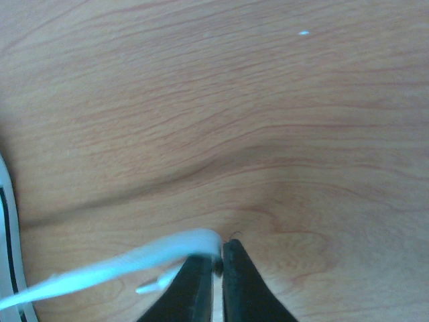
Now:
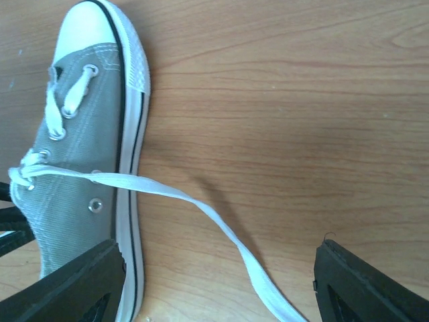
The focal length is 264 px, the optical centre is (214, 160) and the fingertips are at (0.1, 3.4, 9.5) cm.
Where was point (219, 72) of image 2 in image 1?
[65, 36]
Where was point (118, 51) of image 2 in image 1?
out of view
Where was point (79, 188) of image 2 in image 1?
out of view
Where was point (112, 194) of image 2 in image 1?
out of view
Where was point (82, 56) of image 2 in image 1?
out of view
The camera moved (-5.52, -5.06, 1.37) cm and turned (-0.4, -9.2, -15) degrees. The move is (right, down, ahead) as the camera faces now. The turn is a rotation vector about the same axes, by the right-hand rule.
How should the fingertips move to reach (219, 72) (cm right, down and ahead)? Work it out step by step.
Same point in image 1: (65, 36)
Lens distortion: small
With the camera's turn undone = (65, 36) rotated by (0.4, 9.2, 15) degrees = (150, 15)
Parallax in x = 150 - 219 = -69 px
Pixels from centre = 150 - 214 = -64 px
Depth = (focal length * move right - pixels from centre * move ahead) / parallax = (264 * (-5.52) - (-64) * 1.37) / (-69) = (-1457.28 - (-87.68)) / (-69) = -1369.6 / (-69) = 19.8 cm
Right of the camera = (x - centre x) * depth / focal length = (219 - 214) * 19.8 / 264 = 0.4 cm
Down from the camera = (y - centre y) * depth / focal length = (72 - 160) * 19.8 / 264 = -6.6 cm
Offset = (right, down, depth) - fingertips = (0.4, -6.6, 19.8) - (0.1, 3.4, 9.5) = (0.3, -10.0, 10.3) cm
Between the fingers? no
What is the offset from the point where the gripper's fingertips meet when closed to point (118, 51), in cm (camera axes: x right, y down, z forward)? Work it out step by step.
Same point in image 1: out of view, so can't triangulate
Depth: about 18.5 cm
Right of the camera = (x - centre x) * depth / focal length = (118 - 214) * 18.5 / 264 = -6.7 cm
Down from the camera = (y - centre y) * depth / focal length = (51 - 160) * 18.5 / 264 = -7.6 cm
Offset = (right, down, depth) - fingertips = (-6.7, -7.6, 18.5) - (0.1, 3.4, 9.5) = (-6.8, -11.0, 9.0) cm
Between the fingers? no
